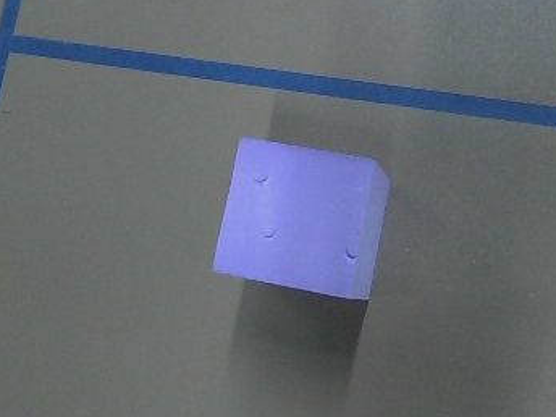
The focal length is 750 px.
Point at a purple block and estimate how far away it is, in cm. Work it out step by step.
Pixel: (303, 217)
Endpoints: (289, 286), (317, 150)
Span in the image = sqrt((317 - 289)^2 + (286 - 150)^2) = 139 px
Real span: about 5.9 cm
Distance from the camera = focal length * real span / span in the image = 750 * 5.9 / 139 = 31.8 cm
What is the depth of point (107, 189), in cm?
39.6
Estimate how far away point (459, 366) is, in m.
0.36
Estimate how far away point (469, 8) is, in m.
0.38
